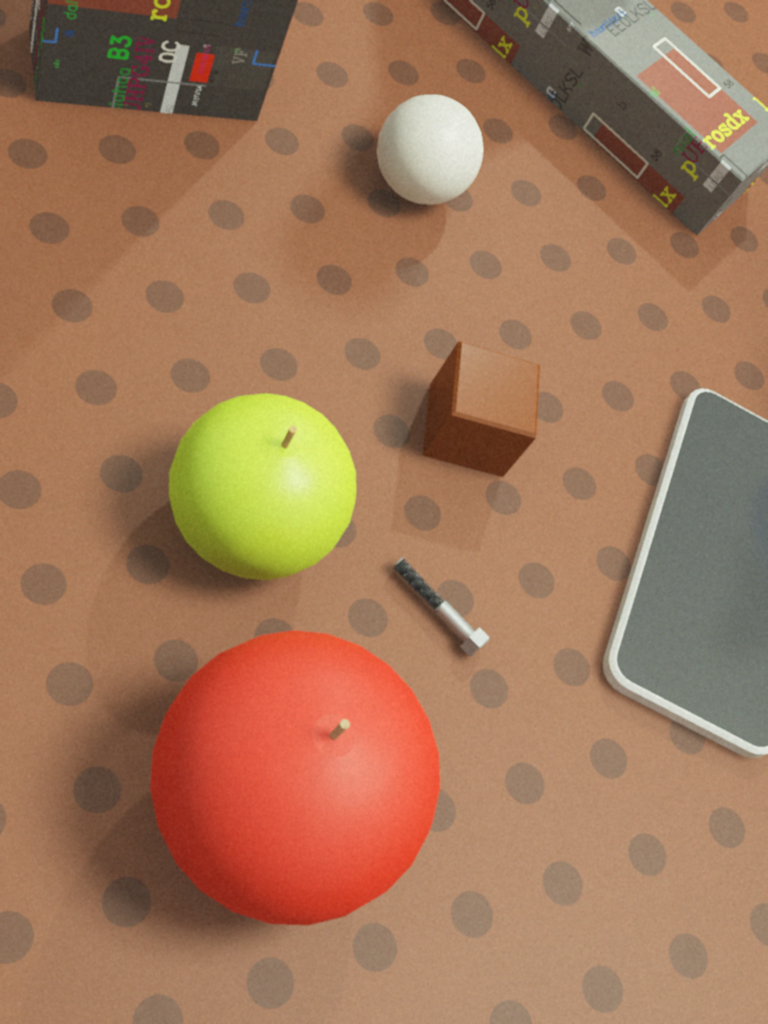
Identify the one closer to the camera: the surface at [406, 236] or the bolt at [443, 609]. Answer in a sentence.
The bolt at [443, 609] is closest.

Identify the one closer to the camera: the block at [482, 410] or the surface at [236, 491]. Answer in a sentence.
The surface at [236, 491] is closest.

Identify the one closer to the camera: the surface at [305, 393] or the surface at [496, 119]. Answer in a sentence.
The surface at [305, 393] is closest.

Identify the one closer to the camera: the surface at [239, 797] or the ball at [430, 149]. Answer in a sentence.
The surface at [239, 797] is closest.

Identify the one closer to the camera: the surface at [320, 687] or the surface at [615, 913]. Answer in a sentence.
The surface at [320, 687] is closest.

